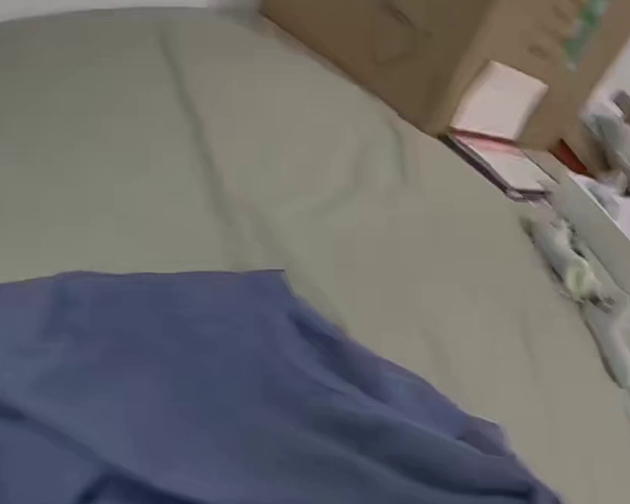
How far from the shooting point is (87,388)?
7.86 inches

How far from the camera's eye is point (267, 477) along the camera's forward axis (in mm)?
161

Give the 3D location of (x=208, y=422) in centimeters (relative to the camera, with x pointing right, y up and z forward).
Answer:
(-5.7, -8.8, 21.0)

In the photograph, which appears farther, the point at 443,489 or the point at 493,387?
the point at 493,387

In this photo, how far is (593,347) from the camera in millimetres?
433

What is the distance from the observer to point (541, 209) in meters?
0.648

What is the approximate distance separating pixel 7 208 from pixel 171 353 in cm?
20.6

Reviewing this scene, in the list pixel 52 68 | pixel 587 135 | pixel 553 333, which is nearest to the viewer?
pixel 553 333

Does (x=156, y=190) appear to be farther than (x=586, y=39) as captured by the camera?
No

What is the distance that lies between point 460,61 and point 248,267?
0.502 metres

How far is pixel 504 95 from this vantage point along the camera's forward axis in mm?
701

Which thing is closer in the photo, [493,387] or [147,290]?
[147,290]

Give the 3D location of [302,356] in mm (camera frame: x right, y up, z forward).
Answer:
(-8, -65, 264)

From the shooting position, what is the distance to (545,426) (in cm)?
31.4

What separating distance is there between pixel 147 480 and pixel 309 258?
232 mm

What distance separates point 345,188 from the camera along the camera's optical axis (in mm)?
460

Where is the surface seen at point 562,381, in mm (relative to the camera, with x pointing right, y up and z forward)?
(245, -115, 366)

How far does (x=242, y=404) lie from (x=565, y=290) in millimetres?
450

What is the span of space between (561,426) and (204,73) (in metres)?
0.611

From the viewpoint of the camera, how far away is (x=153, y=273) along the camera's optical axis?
28.3 centimetres

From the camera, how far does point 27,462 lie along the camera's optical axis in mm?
161

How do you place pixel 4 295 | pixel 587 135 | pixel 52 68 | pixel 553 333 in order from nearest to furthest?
pixel 4 295 → pixel 553 333 → pixel 52 68 → pixel 587 135

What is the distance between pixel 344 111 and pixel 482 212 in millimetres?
243
